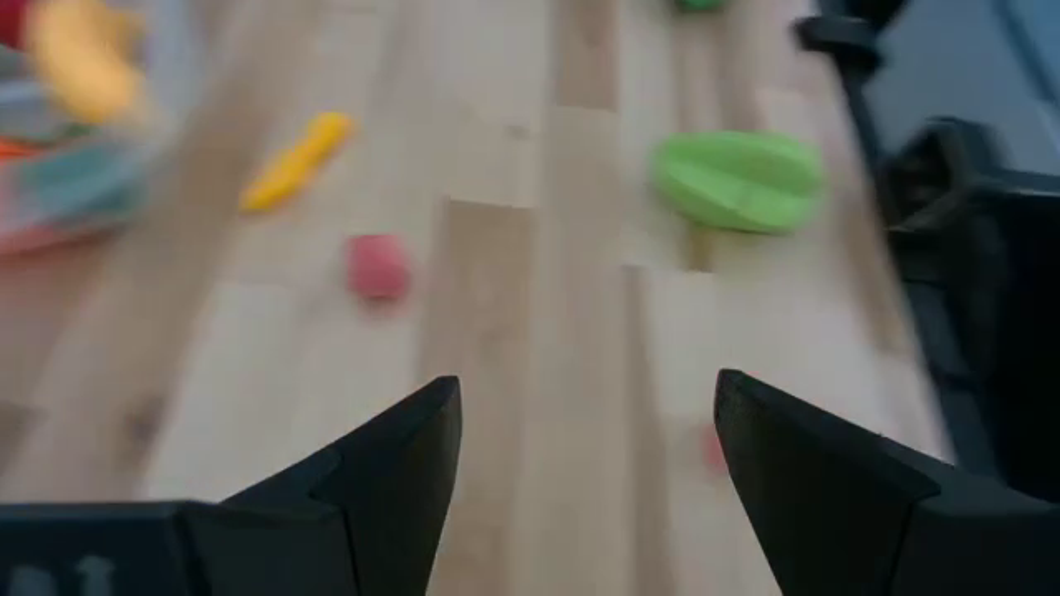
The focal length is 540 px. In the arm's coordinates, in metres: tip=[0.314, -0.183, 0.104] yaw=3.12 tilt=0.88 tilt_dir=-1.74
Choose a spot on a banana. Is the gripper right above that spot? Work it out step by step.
Banana: at (83, 35)
Going straight down, the gripper lands at: (511, 498)
Error right in the picture ≈ -0.200 m
Error up in the picture ≈ 0.182 m
Picture right, in the arm's axes = (cos(yaw), sin(yaw)) = (cos(3.12), sin(3.12)) = (-1.000, 0.022)
Picture up, in the arm's axes = (-sin(yaw), cos(yaw)) = (-0.022, -1.000)
Move = error right × picture right + error up × picture up = -0.200 × (-1.000, 0.022) + 0.182 × (-0.022, -1.000) = (0.196, -0.186) m
Goal = tip + move = (0.314, -0.183) + (0.196, -0.186) = (0.510, -0.369) m
Length of the move = √(0.196² + (-0.186)²) = 0.270 m
Lined up (within 0.02 m)? 0.270 ≥ 0.02, so no
